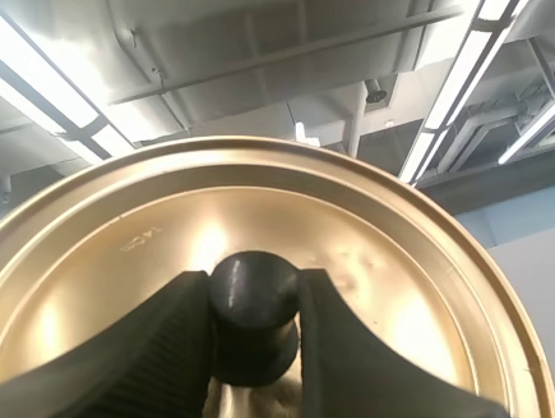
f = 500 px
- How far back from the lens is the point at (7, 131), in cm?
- Approx. 199.0 centimetres
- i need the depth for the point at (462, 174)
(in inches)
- Approx. 181.5 inches
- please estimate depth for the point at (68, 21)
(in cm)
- Approx. 163.1 centimetres
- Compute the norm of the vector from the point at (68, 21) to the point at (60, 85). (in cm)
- Approx. 26.3 centimetres
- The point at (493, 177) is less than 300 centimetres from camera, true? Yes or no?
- No
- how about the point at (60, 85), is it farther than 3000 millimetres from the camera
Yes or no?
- No
